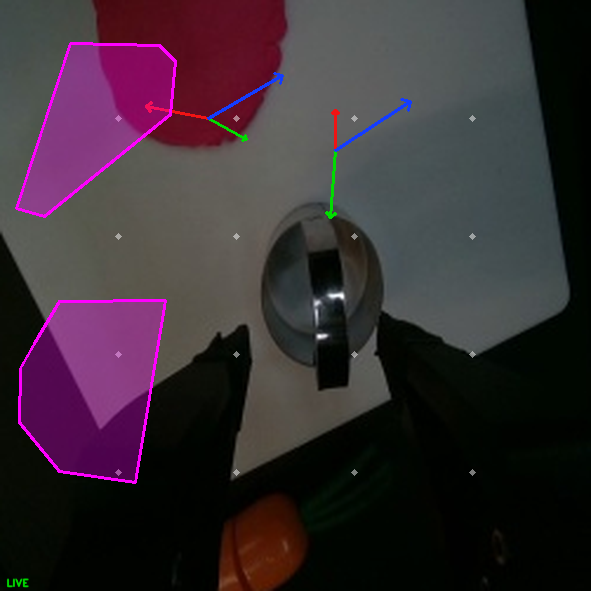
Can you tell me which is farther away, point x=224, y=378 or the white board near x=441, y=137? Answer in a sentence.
Of point x=224, y=378 and the white board near x=441, y=137, the camera is farther from the white board near x=441, y=137.
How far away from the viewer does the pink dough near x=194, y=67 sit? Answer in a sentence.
The distance between the lens and the pink dough near x=194, y=67 is 16.2 centimeters.
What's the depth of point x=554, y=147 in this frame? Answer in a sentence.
The depth of point x=554, y=147 is 18.4 centimeters.
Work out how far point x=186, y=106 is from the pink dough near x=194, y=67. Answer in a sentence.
Going straight from point x=186, y=106 to the pink dough near x=194, y=67 covers 1.3 centimeters.
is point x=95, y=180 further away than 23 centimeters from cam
No
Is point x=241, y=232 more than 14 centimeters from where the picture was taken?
Yes
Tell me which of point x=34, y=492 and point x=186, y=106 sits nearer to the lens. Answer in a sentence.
Between point x=34, y=492 and point x=186, y=106, the one more in the foreground is point x=186, y=106.
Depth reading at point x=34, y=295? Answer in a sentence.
In this image, the depth of point x=34, y=295 is roughly 17.9 centimeters.
